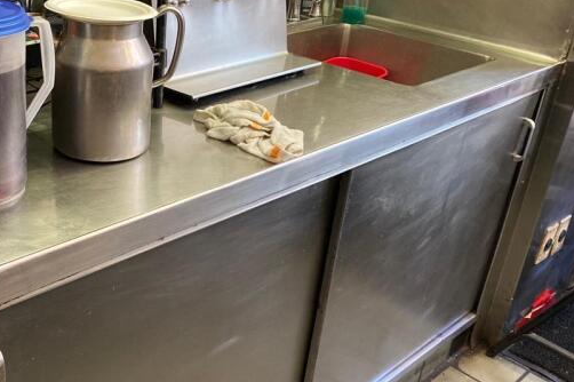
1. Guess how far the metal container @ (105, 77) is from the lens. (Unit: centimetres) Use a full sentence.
From the viewpoint of this photo, the metal container @ (105, 77) is 137.2 centimetres away.
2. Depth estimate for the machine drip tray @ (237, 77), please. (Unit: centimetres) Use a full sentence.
The camera sees the machine drip tray @ (237, 77) at a depth of 175.4 centimetres.
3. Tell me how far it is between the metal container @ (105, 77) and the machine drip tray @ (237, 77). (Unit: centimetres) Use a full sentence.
As the crow flies, the metal container @ (105, 77) to the machine drip tray @ (237, 77) is 43.8 centimetres.
